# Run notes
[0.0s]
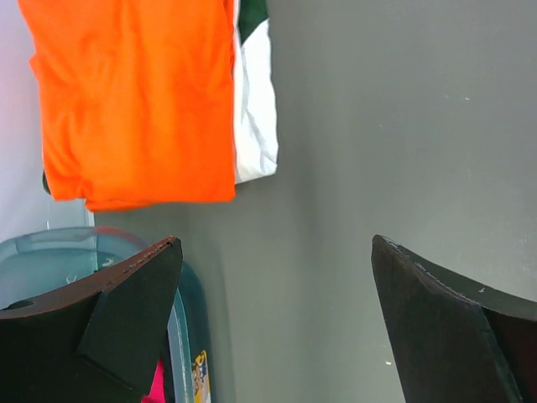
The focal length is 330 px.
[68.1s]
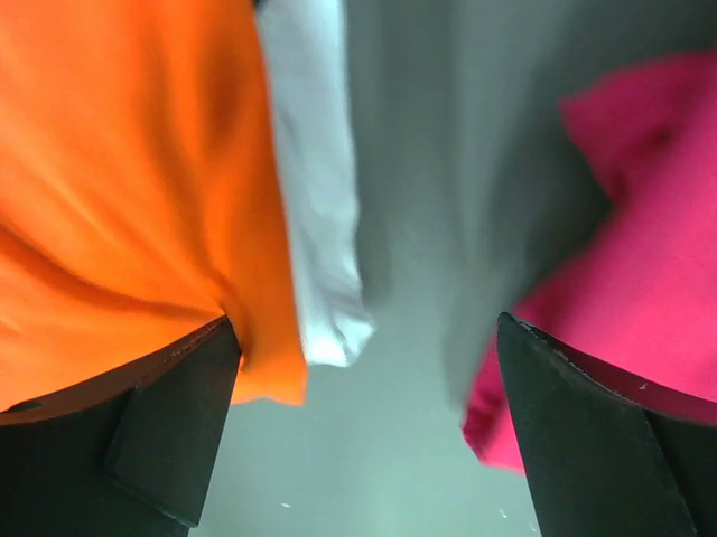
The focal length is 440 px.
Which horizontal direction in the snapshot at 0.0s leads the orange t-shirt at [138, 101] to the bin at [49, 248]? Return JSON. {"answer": "left"}
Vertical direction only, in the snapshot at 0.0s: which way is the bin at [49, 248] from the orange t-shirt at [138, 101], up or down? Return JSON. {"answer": "down"}
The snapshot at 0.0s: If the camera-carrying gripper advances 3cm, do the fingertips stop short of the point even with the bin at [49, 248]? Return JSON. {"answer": true}
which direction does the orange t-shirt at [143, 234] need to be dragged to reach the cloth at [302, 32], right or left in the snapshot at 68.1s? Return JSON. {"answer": "right"}
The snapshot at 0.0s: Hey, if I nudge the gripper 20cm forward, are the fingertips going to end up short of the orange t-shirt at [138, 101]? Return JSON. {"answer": false}
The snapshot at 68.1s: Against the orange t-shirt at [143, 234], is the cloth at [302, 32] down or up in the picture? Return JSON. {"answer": "up"}
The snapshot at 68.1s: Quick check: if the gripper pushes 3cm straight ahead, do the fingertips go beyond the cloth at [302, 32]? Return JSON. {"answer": false}
